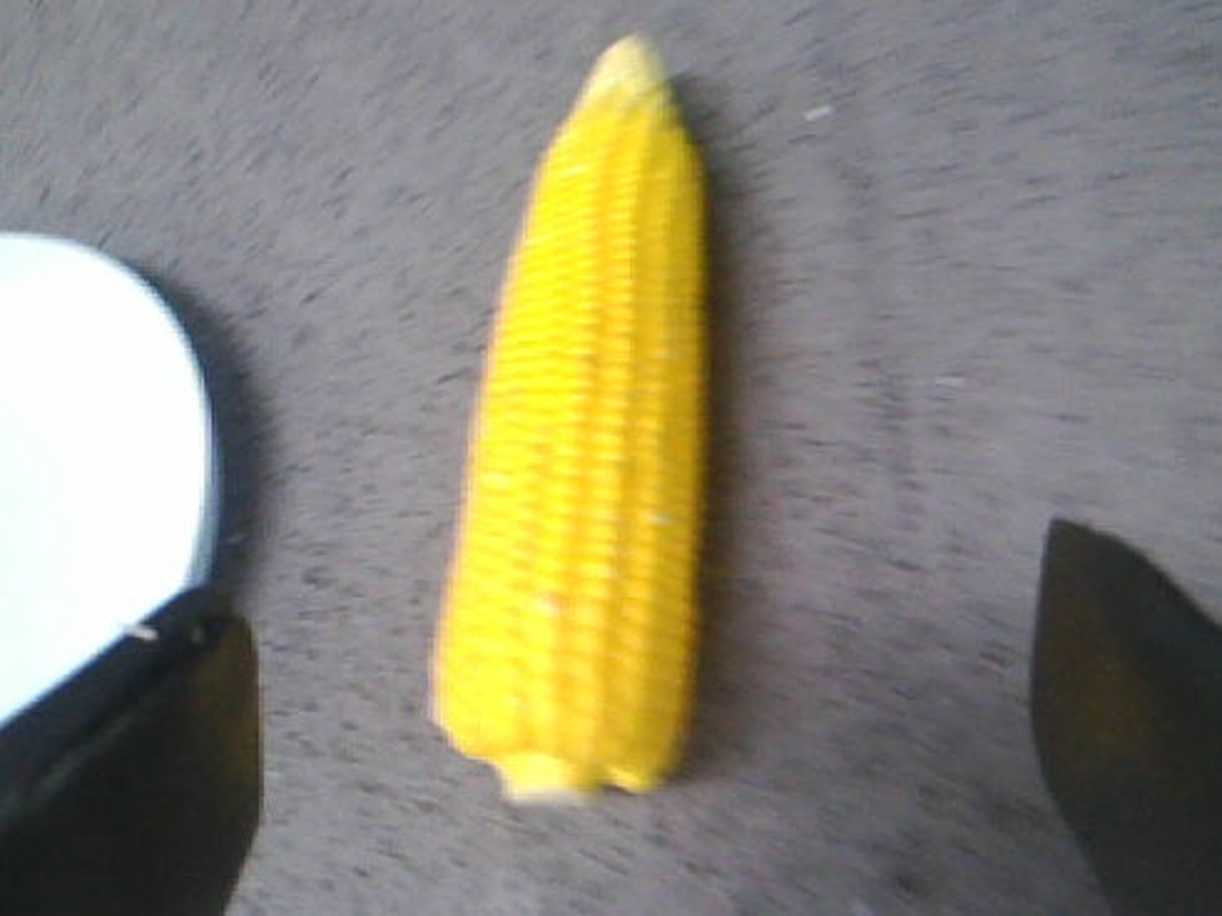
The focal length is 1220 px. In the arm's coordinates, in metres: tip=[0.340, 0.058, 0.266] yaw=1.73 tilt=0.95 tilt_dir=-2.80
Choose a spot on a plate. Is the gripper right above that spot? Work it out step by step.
Plate: at (26, 414)
Where the gripper would land: (860, 898)
Error right in the image ≈ -0.214 m
Error up in the image ≈ 0.132 m
Image right, in the arm's axes = (cos(yaw), sin(yaw)) = (cos(1.73), sin(1.73)) = (-0.159, 0.987)
Image up, in the arm's axes = (-sin(yaw), cos(yaw)) = (-0.987, -0.159)
Move = error right * image right + error up * image up = -0.214 * (-0.159, 0.987) + 0.132 * (-0.987, -0.159) = (-0.096, -0.232) m
Goal = tip + move = (0.340, 0.058) + (-0.096, -0.232) = (0.244, -0.174) m
Length of the move = sqrt((-0.096)^2 + (-0.232)^2) = 0.251 m
Lined up (within 0.02 m)? 0.251 >= 0.02, so no
